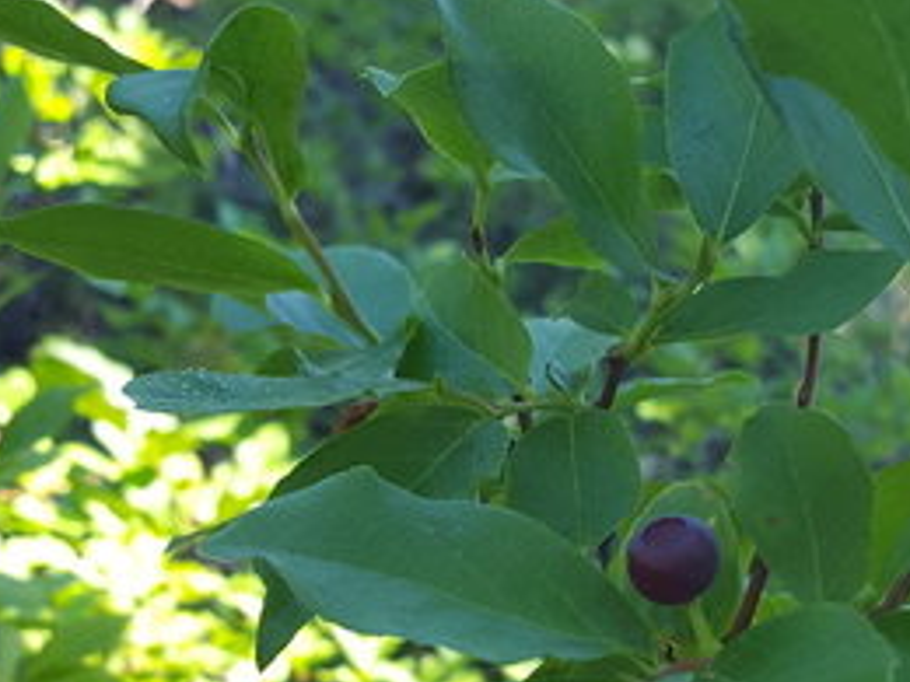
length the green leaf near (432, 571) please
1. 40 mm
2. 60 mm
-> 1. 40 mm
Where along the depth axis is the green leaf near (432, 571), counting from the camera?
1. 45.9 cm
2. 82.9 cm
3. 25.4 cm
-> 3. 25.4 cm
